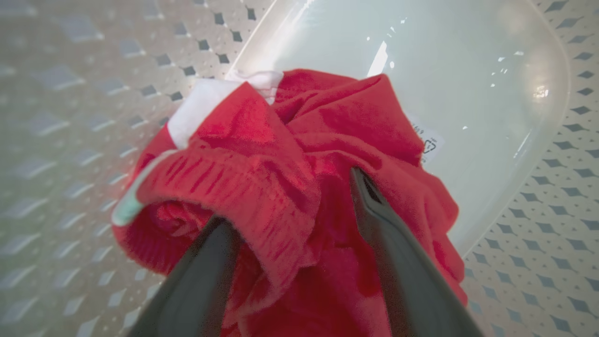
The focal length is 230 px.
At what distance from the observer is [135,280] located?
0.105m

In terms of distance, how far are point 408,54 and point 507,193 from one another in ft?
0.395

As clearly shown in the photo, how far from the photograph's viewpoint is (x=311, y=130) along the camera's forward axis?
11.7cm

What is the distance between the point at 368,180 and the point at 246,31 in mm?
89

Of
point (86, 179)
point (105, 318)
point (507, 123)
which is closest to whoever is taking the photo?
point (86, 179)

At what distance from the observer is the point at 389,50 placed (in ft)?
0.464

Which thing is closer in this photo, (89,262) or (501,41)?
(89,262)

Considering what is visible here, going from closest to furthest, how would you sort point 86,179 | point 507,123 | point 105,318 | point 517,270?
point 86,179 < point 105,318 < point 517,270 < point 507,123

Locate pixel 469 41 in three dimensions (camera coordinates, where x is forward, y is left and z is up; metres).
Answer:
(0.142, -0.109, 0.076)

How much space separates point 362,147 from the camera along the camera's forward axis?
0.108 meters

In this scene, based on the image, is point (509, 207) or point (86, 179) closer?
point (86, 179)

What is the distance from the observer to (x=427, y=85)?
14.7 centimetres

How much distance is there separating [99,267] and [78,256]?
1.4 centimetres

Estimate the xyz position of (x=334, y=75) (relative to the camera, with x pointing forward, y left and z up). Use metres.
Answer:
(0.133, -0.020, 0.050)

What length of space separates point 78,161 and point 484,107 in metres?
0.213

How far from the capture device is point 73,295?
76mm

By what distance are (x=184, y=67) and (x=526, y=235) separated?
0.210m

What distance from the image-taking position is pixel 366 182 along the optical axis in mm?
95

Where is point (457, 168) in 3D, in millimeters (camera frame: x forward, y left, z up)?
(160, -112, -6)

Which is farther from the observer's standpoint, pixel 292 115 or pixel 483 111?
pixel 483 111

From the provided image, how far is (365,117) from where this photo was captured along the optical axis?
115mm

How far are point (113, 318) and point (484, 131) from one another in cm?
23.5

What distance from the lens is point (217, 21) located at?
0.282 feet
